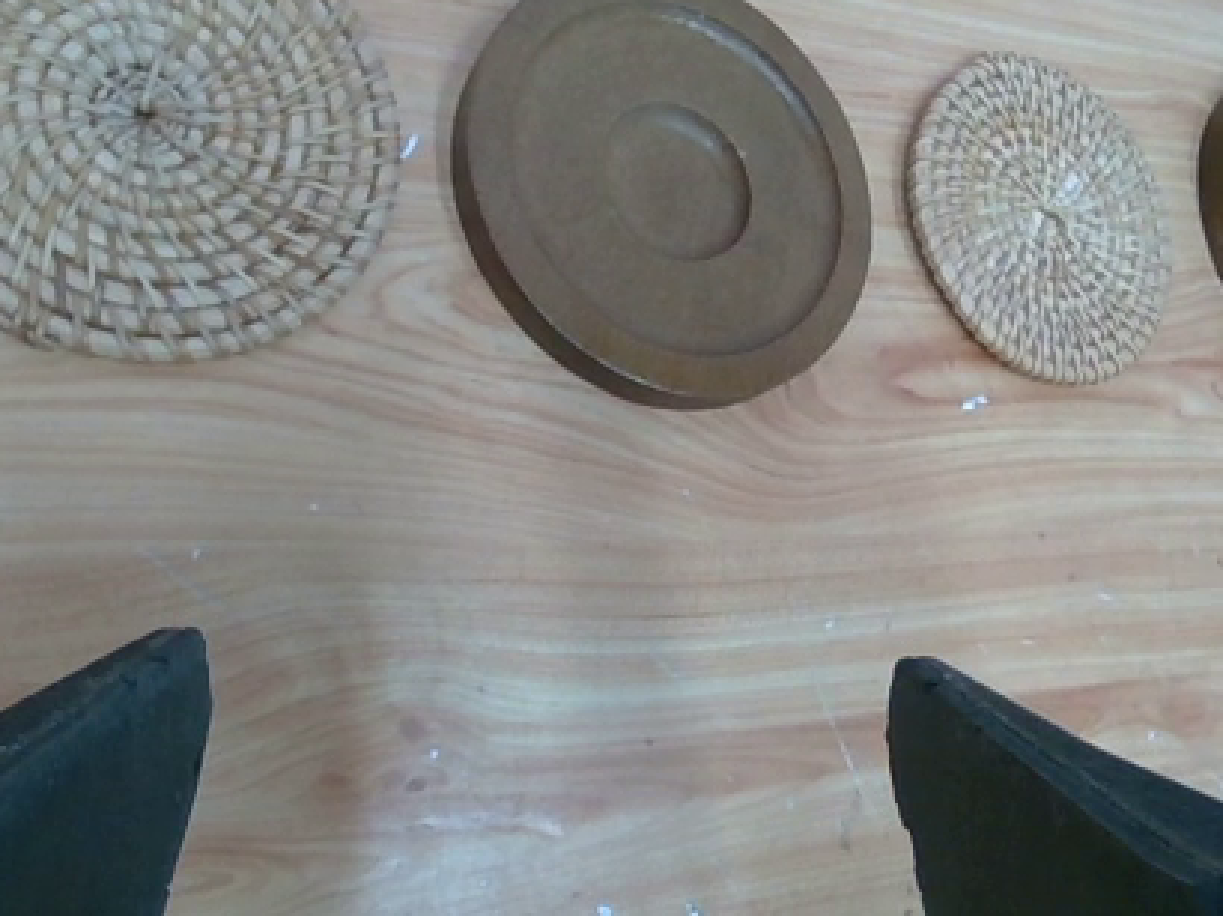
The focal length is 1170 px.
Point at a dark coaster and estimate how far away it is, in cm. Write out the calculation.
Pixel: (660, 180)
Opposite edges: (501, 28), (823, 351)
Span in the image = √((823 − 501)² + (351 − 28)²) = 456 px
Physical span ≈ 10.7 cm
Depth = focal length × physical span ÷ span in the image = 1170 × 10.7 ÷ 456 = 27.5 cm
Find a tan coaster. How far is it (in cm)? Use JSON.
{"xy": [123, 120], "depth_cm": 23.3}
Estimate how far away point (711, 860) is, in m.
0.263
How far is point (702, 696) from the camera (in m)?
0.268
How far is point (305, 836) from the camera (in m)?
0.229
